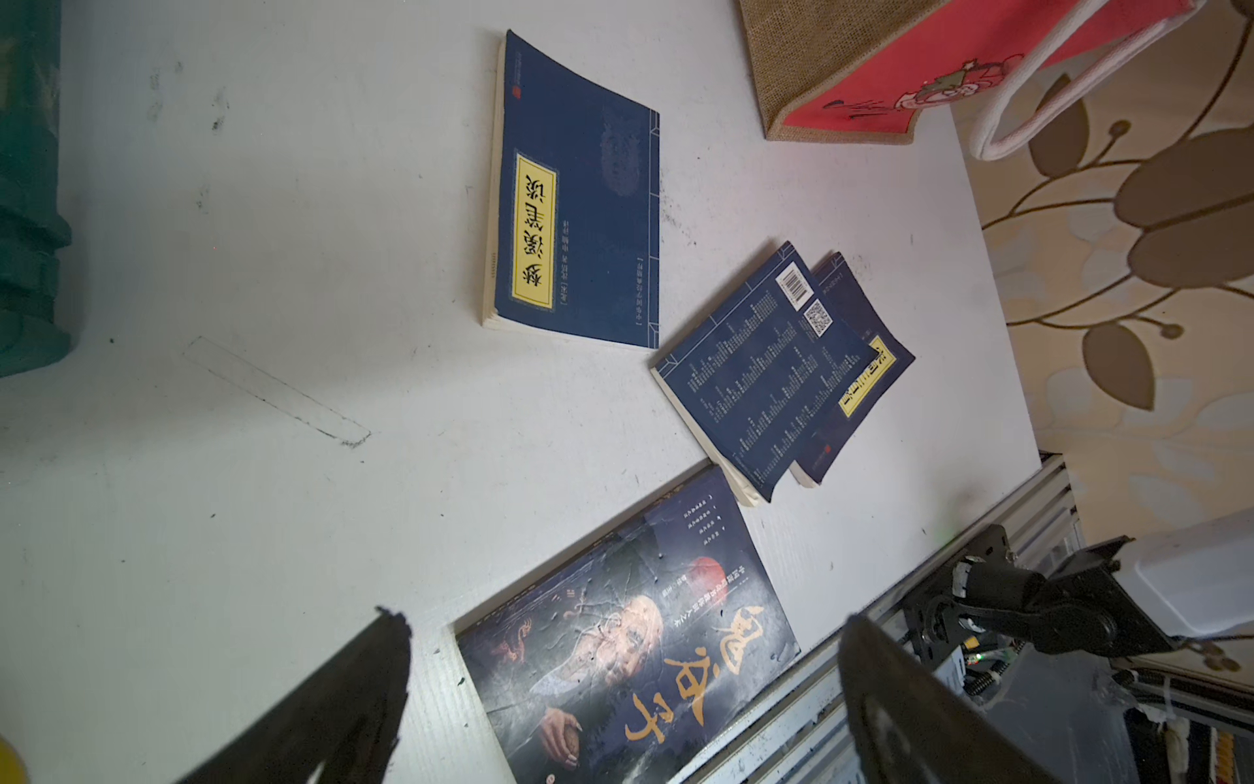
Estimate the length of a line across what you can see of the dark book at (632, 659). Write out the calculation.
Real size ≈ 20.6 cm
Endpoints: (502, 748), (764, 570)
Apparent size = sqrt((764 - 502)^2 + (748 - 570)^2) = 317 px
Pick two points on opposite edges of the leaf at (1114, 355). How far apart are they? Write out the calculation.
Real size ≈ 10.2 cm
Endpoints: (1104, 323), (1131, 405)
Apparent size = sqrt((1131 - 1104)^2 + (405 - 323)^2) = 86 px
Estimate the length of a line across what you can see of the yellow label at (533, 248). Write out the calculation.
Real size ≈ 9.2 cm
Endpoints: (532, 304), (536, 163)
Apparent size = sqrt((536 - 532)^2 + (304 - 163)^2) = 141 px
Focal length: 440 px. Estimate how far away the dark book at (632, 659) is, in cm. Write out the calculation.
Depth = focal length * real size / apparent size = 440 * 20.6 / 317 = 28.6 cm
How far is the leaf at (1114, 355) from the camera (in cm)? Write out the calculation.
Depth = focal length * real size / apparent size = 440 * 10.2 / 86 = 52.2 cm
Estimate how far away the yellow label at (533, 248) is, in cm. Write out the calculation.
Depth = focal length * real size / apparent size = 440 * 9.2 / 141 = 28.7 cm
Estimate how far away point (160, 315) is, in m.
0.22
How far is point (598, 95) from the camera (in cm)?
33.1
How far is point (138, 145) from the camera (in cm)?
22.0
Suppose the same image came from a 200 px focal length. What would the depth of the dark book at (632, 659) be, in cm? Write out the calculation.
Depth = focal length * real size / apparent size = 200 * 20.6 / 317 = 13.0 cm
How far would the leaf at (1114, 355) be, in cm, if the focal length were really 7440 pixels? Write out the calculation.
Depth = focal length * real size / apparent size = 7440 * 10.2 / 86 = 882.4 cm
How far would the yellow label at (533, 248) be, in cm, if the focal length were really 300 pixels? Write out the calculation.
Depth = focal length * real size / apparent size = 300 * 9.2 / 141 = 19.6 cm
